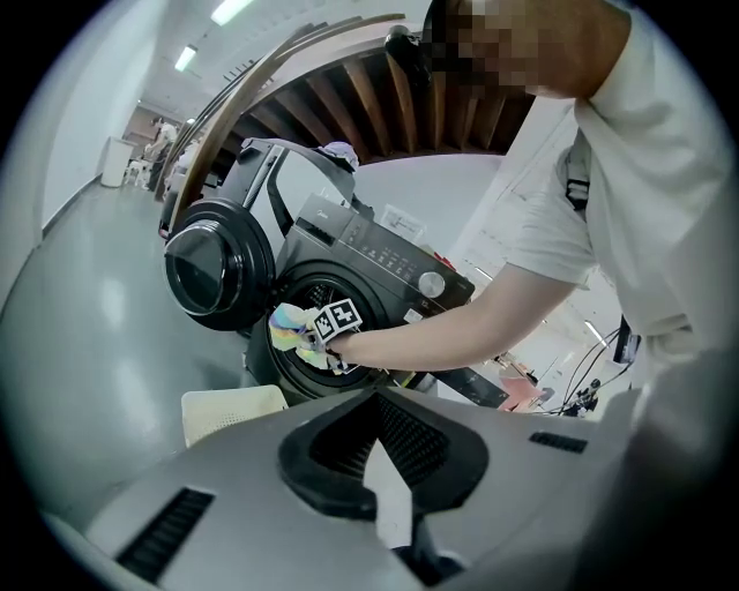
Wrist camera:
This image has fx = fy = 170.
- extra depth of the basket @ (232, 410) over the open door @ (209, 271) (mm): 94
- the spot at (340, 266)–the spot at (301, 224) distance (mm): 211
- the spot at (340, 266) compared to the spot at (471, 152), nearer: spot at (340, 266)
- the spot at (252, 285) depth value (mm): 511
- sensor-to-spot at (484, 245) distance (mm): 3963
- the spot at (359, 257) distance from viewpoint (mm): 468
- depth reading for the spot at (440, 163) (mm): 1573
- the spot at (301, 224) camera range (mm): 533
